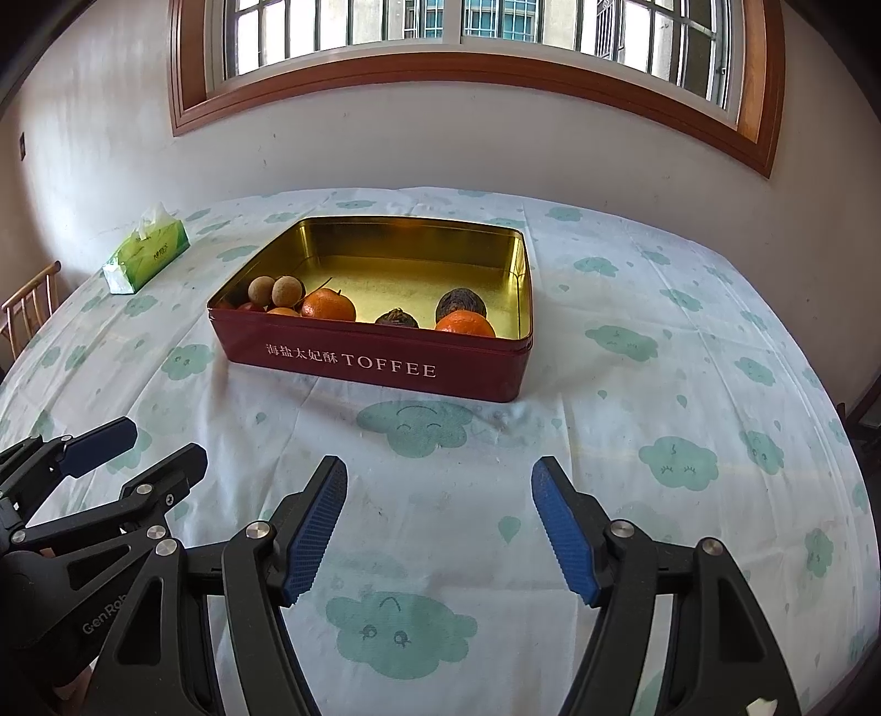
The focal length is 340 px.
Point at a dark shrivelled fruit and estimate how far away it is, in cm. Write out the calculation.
Location: (460, 299)
Edges: (437, 306), (483, 301)
Size in the image = √((483 - 437)² + (306 - 301)²) = 46 px
True size ≈ 3.5 cm
Depth = focal length × true size / size in the image = 340 × 3.5 / 46 = 25.9 cm
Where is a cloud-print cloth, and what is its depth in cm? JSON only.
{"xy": [671, 394], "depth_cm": 22.6}
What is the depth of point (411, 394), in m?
0.221
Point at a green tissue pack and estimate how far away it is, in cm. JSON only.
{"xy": [169, 234], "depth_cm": 36.4}
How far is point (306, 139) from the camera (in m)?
0.592
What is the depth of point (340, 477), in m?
0.111
